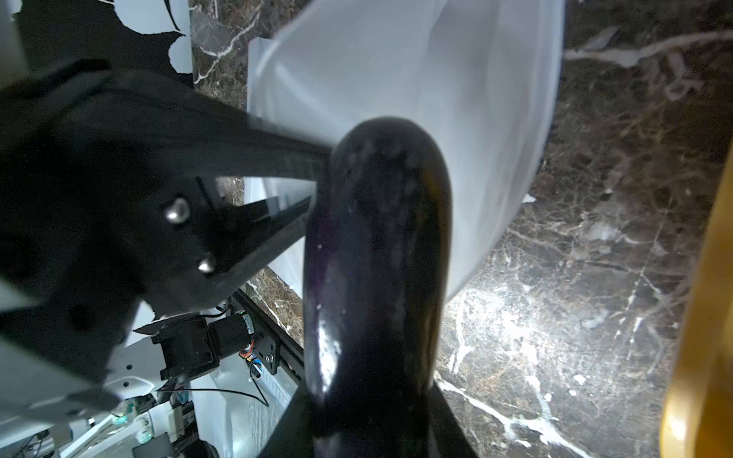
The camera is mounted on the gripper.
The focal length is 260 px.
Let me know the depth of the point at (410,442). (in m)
Its depth is about 0.066m.
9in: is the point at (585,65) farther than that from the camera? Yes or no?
no
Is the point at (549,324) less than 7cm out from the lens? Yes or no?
no
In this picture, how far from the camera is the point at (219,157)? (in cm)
About 7.2cm from the camera.
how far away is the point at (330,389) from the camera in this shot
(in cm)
That's 6.4cm.
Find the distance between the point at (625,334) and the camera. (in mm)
It's roughly 144mm from the lens.
